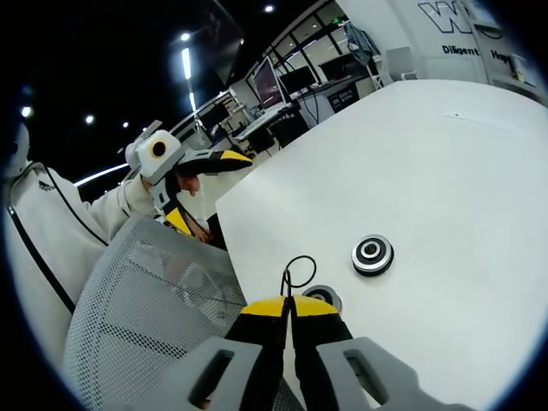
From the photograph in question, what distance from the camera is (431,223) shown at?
151 millimetres

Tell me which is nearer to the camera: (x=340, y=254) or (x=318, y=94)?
(x=340, y=254)

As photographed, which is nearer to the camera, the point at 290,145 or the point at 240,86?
the point at 290,145

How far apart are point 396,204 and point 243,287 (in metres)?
0.23

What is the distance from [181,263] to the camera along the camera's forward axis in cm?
24.7

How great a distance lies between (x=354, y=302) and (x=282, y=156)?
1.606 ft

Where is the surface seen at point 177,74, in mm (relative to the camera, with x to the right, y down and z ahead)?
(-2248, -2935, 2576)

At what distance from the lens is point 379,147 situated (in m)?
0.31

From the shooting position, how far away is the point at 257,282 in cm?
23.0

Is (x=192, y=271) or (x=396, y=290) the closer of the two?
(x=396, y=290)

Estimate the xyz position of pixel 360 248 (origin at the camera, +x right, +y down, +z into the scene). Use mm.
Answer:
(79, 39, 168)

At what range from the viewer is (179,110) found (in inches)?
164.02

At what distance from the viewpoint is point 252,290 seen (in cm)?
22.3

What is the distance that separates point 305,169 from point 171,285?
350 millimetres

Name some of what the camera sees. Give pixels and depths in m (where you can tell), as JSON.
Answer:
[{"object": "thin black rubber ring", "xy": [300, 271]}, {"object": "metal wheel", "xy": [332, 296], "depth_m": 0.147}, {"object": "white table", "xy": [462, 189]}]

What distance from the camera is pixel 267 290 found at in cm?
21.2

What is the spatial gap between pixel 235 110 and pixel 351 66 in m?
2.69

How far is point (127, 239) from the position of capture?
192mm
